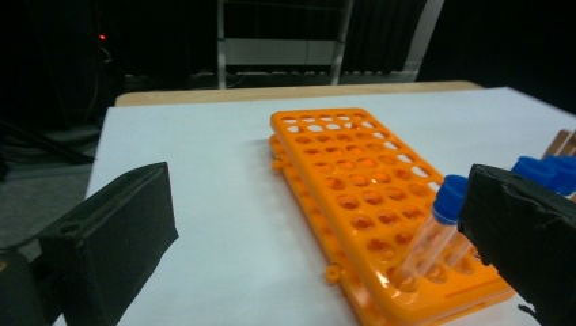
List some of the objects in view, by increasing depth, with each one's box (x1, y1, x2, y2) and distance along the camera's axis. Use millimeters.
1. blue capped test tube: [390, 175, 467, 292], 171 mm
2. orange test tube rack: [270, 109, 515, 325], 235 mm

